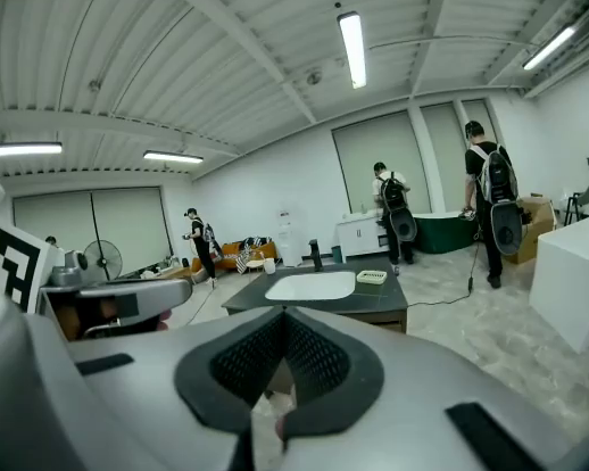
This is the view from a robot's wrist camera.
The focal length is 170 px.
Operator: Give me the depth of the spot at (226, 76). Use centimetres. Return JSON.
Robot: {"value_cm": 145.2}
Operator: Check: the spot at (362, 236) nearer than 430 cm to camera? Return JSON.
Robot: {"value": true}
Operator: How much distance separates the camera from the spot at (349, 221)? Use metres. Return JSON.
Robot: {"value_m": 2.777}
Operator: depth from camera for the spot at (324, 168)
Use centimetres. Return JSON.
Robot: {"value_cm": 323.4}
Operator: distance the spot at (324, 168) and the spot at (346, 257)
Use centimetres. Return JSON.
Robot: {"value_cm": 177.4}
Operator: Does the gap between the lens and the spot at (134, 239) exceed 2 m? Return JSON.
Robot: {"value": true}
